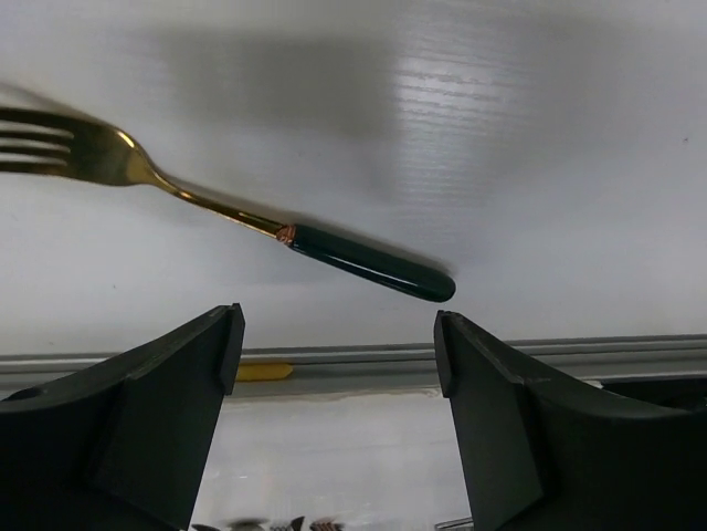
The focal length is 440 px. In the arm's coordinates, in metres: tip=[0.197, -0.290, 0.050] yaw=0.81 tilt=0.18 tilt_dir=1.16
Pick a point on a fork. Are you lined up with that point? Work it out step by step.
Fork: pixel (86, 149)
Going straight down, the gripper lands at: (325, 253)
Error right in the picture ≈ -0.070 m
Error up in the picture ≈ 0.049 m
Picture right, in the arm's axes = (cos(yaw), sin(yaw)) = (cos(0.81), sin(0.81)) = (0.689, 0.724)
Picture up, in the arm's axes = (-sin(yaw), cos(yaw)) = (-0.724, 0.689)
Move = error right × picture right + error up × picture up = -0.070 × (0.689, 0.724) + 0.049 × (-0.724, 0.689) = (-0.084, -0.017) m
Goal = tip + move = (0.197, -0.290) + (-0.084, -0.017) = (0.113, -0.307) m
Distance to move = √((-0.084)² + (-0.017)²) = 0.086 m
Lined up (within 0.02 m)? 0.086 ≥ 0.02, so no
